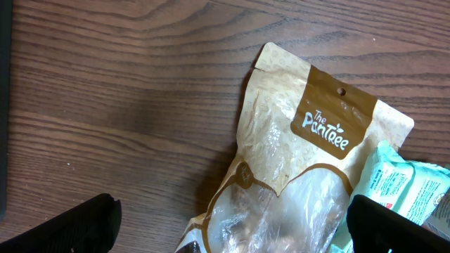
the teal wipes pack z-depth = 7 inches.
the teal wipes pack L/R of the gripper = Right.
the tan Pantree snack bag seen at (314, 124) left or right of hand = Right.
approach-axis distance from the jaw tips to the tan Pantree snack bag = 4 inches.
